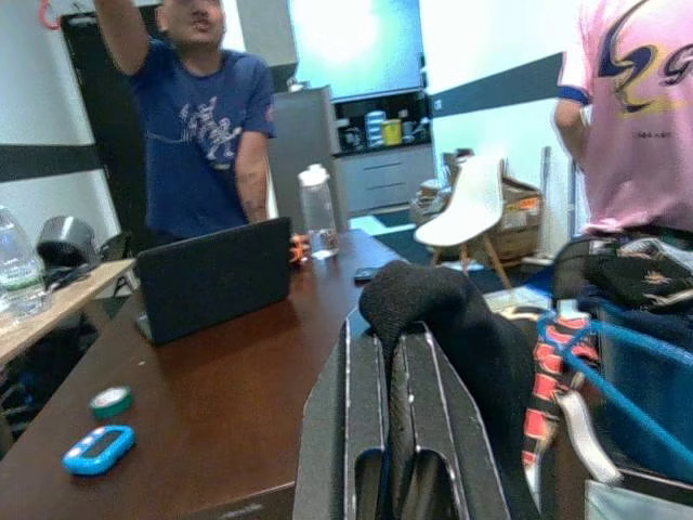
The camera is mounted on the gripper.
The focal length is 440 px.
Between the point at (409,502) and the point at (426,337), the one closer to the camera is the point at (409,502).
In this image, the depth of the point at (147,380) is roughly twenty-four inches.
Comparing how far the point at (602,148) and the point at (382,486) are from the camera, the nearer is the point at (382,486).
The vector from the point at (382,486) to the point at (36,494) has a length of twenty inches.
